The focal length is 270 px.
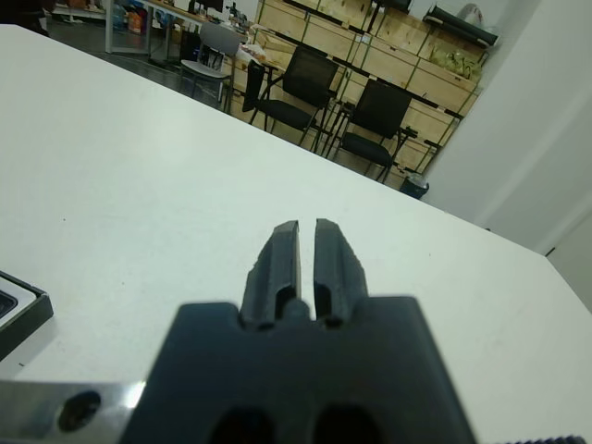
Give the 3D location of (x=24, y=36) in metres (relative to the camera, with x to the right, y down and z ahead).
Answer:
(-0.595, -0.426, 0.540)

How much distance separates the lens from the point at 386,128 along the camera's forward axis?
2.460m

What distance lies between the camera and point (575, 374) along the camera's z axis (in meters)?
0.343

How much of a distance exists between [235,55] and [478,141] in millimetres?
2238

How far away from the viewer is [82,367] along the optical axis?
6.34 inches

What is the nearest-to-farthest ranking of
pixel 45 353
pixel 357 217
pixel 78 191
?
pixel 45 353, pixel 78 191, pixel 357 217

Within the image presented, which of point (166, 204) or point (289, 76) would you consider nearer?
point (166, 204)

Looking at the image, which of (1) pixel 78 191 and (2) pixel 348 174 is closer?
(1) pixel 78 191

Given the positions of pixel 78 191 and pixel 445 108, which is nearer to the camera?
pixel 78 191

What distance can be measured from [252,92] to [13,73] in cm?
211.6

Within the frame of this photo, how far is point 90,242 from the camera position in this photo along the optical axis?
23.0cm

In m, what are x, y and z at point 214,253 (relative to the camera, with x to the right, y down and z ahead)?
(-0.090, 0.016, 0.272)

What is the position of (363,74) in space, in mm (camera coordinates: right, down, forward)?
(542, -1508, 2536)

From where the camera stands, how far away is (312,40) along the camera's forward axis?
2661mm

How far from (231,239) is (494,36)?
9.944 ft

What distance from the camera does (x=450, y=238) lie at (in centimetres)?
53.8

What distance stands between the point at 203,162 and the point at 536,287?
62.8 cm

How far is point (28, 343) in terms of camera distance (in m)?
0.158

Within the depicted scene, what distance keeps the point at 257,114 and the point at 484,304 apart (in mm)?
2597

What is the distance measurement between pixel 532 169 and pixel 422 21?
5.105ft

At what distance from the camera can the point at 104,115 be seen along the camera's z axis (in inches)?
15.87

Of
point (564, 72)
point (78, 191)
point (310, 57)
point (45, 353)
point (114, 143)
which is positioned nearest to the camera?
point (45, 353)

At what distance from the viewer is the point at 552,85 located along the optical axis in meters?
1.851
